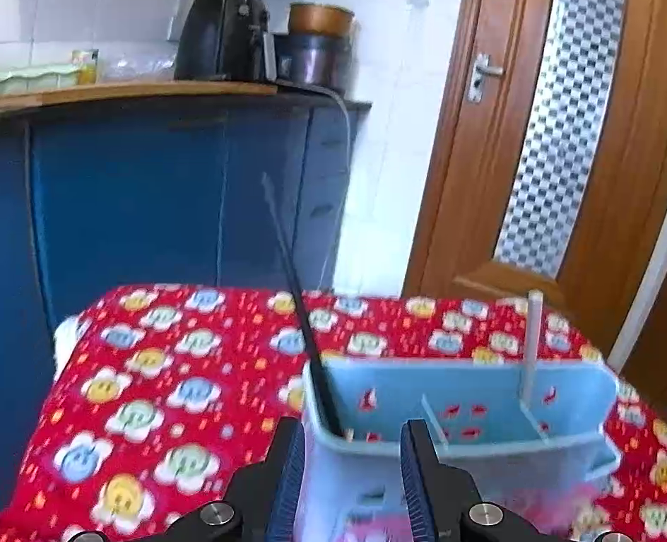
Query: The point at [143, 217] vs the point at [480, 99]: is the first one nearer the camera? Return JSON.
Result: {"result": true}
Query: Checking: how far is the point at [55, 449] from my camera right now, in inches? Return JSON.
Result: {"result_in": 9.1}
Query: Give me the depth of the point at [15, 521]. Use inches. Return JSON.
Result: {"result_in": 7.1}
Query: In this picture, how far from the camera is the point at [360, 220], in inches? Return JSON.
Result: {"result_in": 66.4}
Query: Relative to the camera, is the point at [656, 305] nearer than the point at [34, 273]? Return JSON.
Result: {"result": false}
